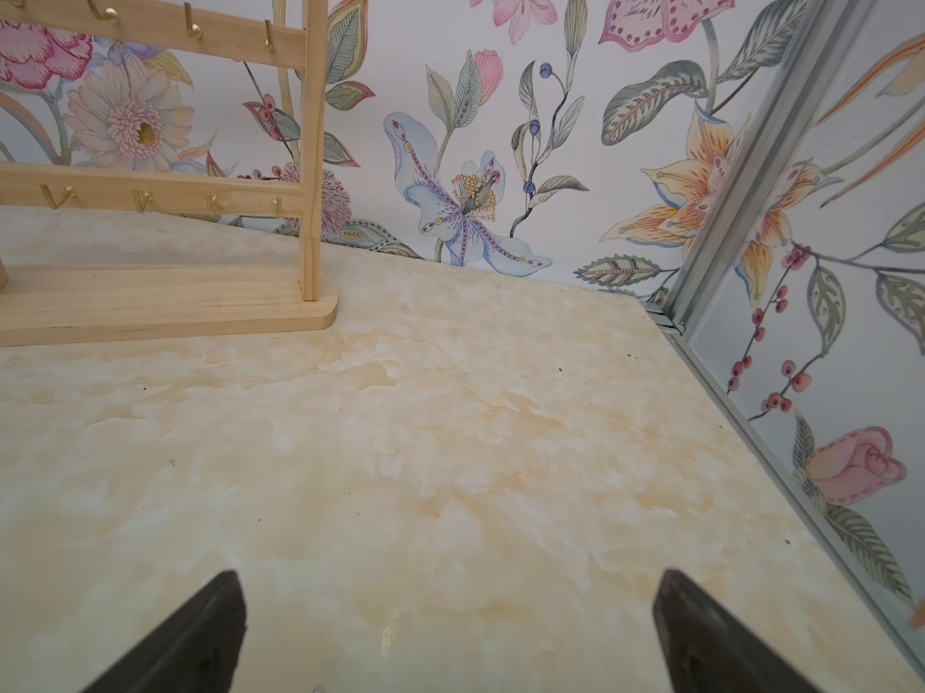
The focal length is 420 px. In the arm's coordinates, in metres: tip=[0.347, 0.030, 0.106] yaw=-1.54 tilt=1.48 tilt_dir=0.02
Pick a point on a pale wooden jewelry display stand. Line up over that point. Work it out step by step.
Pale wooden jewelry display stand: at (54, 304)
Spot straight below the gripper: below the image
Offset right in the image ≈ -0.259 m
Offset up in the image ≈ 0.201 m
Image right, in the arm's axes = (cos(yaw), sin(yaw)) = (cos(-1.54), sin(-1.54)) = (0.031, -1.000)
Image up, in the arm's axes = (-sin(yaw), cos(yaw)) = (1.000, 0.031)
Move = offset right × image right + offset up × image up = -0.259 × (0.031, -1.000) + 0.201 × (1.000, 0.031) = (0.193, 0.265) m
Target = tip + move = (0.347, 0.030) + (0.193, 0.265) = (0.540, 0.295) m
Distance to move = √(0.193² + 0.265²) = 0.328 m
Lined up before the move (within 0.02 m)? 0.328 ≥ 0.02, so no
